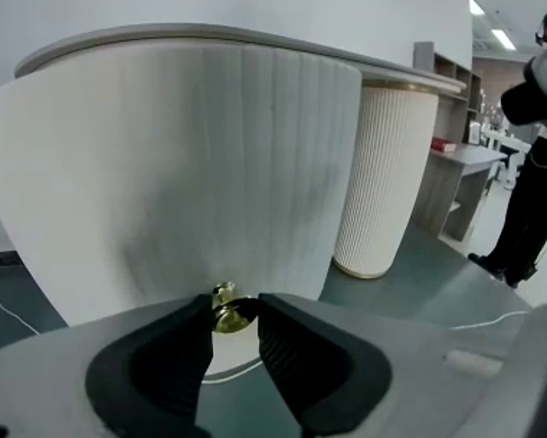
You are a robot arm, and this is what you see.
d(the surface at (400,297), the surface at (51,319)): 139.1 centimeters.
estimated depth of the surface at (425,216): 128.5 centimeters.
the surface at (304,35) depth (from camera): 73.3 centimeters.
estimated 3D distance, the surface at (373,300) to the surface at (425,216): 79.5 centimeters.
the surface at (400,297) depth (from camera): 83.7 centimeters.
the surface at (372,304) camera range: 81.3 centimeters.
distance camera to the surface at (373,300): 83.0 centimeters.
measured depth of the surface at (51,319): 55.3 centimeters.
